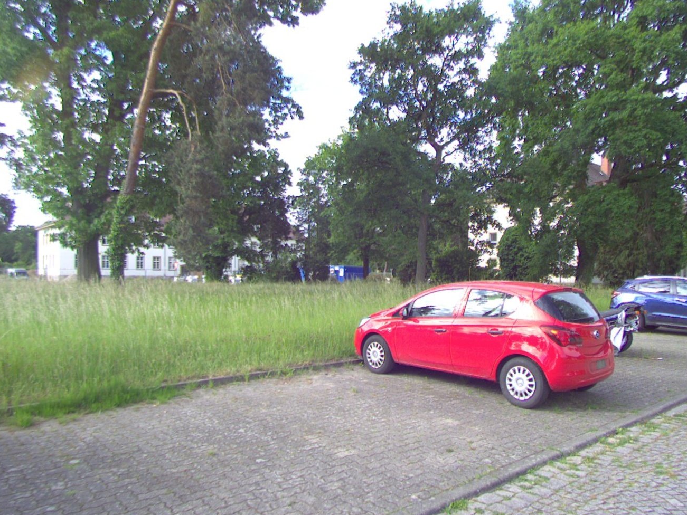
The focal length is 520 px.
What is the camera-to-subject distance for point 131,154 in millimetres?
24167

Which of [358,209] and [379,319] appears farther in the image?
[358,209]

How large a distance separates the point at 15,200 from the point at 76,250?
14728mm

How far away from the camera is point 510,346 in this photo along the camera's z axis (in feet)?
21.1

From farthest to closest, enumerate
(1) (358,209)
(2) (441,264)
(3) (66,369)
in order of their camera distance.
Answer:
(2) (441,264)
(1) (358,209)
(3) (66,369)

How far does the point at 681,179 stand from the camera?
101 feet

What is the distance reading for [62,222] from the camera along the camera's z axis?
24965 mm

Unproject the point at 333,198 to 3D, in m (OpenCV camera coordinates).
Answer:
(-0.96, -5.74, 53.71)

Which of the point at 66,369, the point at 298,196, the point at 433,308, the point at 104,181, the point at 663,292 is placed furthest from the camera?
the point at 298,196

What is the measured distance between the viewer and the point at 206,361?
7512 mm

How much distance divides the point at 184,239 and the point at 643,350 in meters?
17.5

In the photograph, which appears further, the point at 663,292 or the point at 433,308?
the point at 663,292

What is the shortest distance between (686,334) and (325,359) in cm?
1094

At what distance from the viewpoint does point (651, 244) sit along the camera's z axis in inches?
1942

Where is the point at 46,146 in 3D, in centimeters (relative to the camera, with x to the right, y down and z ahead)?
(-1651, -593, 2941)

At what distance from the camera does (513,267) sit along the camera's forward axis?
183ft

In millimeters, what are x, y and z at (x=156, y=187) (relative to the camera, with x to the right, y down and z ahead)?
(-10694, -3842, 30163)

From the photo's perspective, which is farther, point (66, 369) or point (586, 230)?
point (586, 230)

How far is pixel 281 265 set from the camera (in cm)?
5157

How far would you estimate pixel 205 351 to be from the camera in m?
7.97

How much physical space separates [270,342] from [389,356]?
2.06 meters

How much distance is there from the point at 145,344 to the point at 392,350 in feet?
11.8

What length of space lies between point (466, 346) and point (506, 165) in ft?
74.6
